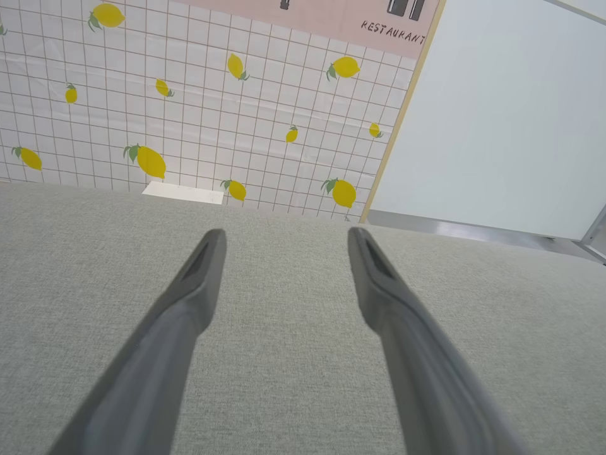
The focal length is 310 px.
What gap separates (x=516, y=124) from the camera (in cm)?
113.3

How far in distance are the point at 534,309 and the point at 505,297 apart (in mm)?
31

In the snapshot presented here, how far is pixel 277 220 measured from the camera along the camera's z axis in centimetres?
42.6

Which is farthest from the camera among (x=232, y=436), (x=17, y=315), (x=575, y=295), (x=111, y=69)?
(x=111, y=69)

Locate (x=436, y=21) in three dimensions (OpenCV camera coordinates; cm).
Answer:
(33.9, -52.3, 78.2)

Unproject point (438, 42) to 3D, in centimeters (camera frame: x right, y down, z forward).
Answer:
(41.3, -56.6, 94.7)

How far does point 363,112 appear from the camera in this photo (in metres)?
0.866

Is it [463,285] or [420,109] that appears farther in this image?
[420,109]

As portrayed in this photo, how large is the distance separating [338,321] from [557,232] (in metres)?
1.594

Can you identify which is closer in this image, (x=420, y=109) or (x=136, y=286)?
(x=136, y=286)

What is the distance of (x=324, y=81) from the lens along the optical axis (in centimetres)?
80.8

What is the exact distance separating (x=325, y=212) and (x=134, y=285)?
0.789 meters

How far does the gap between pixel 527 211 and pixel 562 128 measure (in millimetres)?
346

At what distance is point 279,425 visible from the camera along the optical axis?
19.2 cm

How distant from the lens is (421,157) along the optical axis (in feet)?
3.756

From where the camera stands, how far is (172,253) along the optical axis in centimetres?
30.0

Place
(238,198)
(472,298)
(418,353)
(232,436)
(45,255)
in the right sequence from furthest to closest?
(238,198) > (472,298) > (45,255) > (232,436) > (418,353)

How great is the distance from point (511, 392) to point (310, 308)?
0.567ft

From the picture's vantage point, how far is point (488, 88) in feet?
3.434

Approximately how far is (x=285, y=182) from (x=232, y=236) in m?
0.606

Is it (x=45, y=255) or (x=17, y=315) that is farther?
(x=45, y=255)

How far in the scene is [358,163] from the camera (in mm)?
942

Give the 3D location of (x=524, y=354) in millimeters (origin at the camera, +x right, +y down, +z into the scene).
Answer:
(206, 119, 303)
